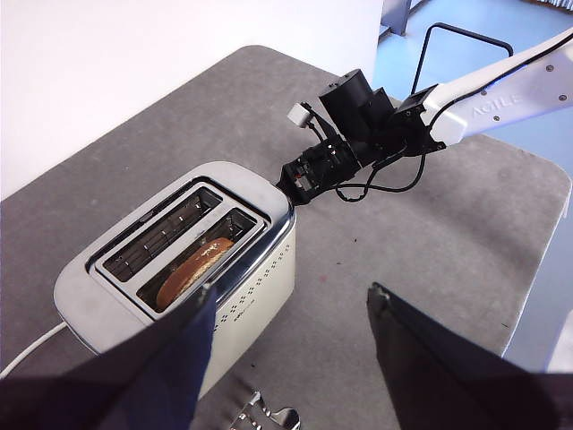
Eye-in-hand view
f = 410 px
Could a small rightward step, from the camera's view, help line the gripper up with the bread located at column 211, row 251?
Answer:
No
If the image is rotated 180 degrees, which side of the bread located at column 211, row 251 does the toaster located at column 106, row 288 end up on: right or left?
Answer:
Right
